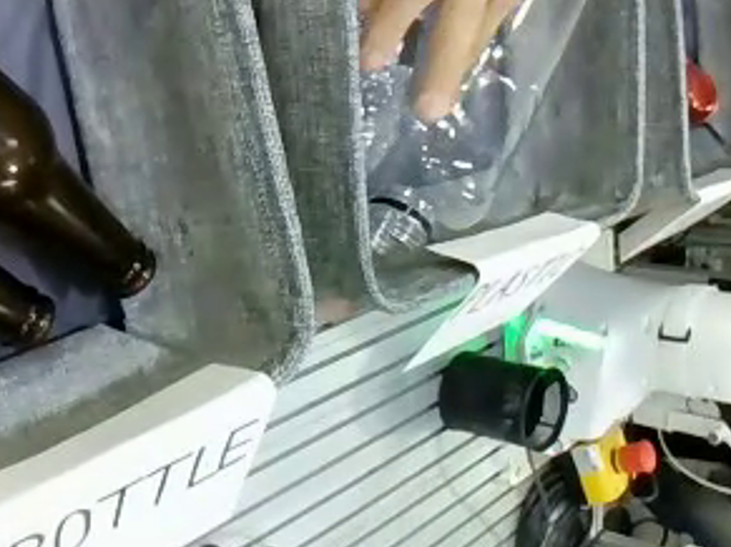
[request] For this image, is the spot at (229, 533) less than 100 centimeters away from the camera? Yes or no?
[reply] yes
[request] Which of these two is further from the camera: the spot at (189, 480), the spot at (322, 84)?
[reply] the spot at (322, 84)
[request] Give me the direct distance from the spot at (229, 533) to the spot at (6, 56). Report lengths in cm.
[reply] 38.1 centimeters
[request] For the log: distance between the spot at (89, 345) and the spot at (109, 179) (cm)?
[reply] 7.7 centimeters
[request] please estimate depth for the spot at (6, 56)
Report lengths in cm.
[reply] 37.7 centimeters
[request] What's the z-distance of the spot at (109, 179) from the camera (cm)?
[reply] 40.9 centimeters
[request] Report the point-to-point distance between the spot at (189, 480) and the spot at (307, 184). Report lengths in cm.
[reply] 16.3 centimeters
